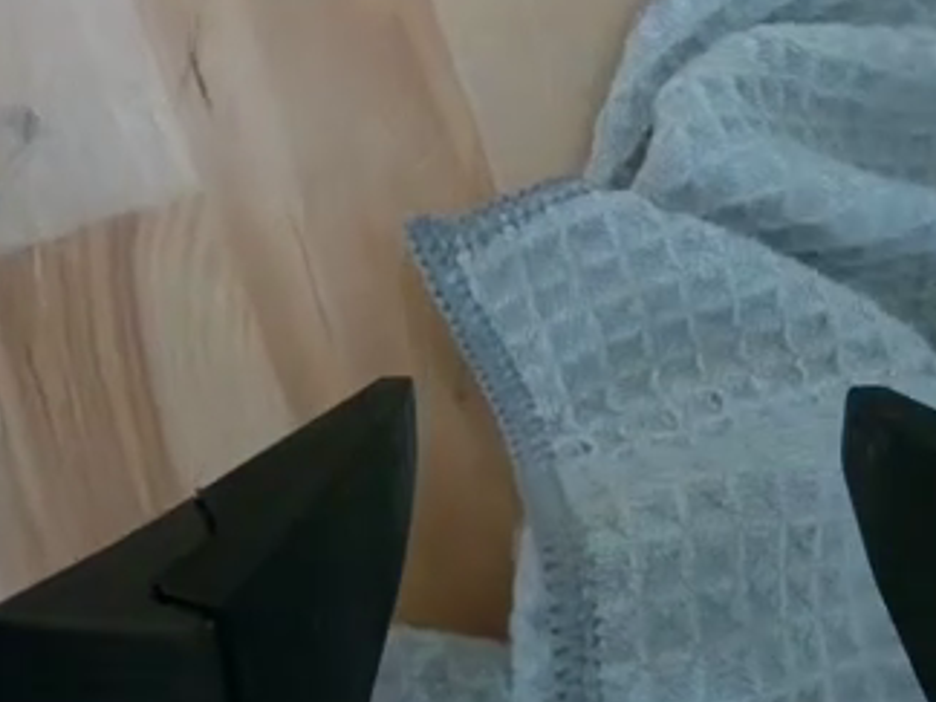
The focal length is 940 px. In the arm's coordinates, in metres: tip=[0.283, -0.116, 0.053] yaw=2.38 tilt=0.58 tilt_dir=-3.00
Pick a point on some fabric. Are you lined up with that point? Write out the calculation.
Fabric: pixel (902, 200)
Where the gripper would land: (548, 406)
Offset right in the picture ≈ 0.061 m
Offset up in the picture ≈ 0.033 m
Picture right, in the arm's axes = (cos(yaw), sin(yaw)) = (cos(2.38), sin(2.38)) = (-0.724, 0.690)
Picture up, in the arm's axes = (-sin(yaw), cos(yaw)) = (-0.690, -0.724)
Move = offset right × picture right + offset up × picture up = 0.061 × (-0.724, 0.690) + 0.033 × (-0.690, -0.724) = (-0.067, 0.018) m
Target = tip + move = (0.283, -0.116) + (-0.067, 0.018) = (0.216, -0.098) m
Distance to move = √((-0.067)² + 0.018²) = 0.069 m
Lined up (within 0.02 m)? 0.069 ≥ 0.02, so no
